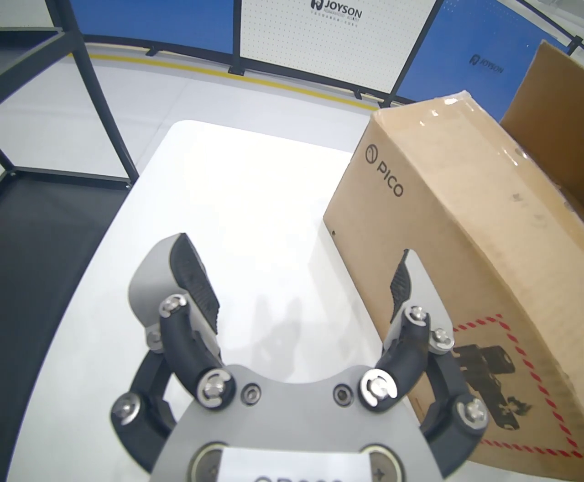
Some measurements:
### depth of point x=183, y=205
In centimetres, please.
30.4

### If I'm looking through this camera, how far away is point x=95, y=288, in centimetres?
22.4

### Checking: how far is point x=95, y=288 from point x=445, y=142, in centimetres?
38.0

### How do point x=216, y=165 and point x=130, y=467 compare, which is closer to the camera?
point x=130, y=467

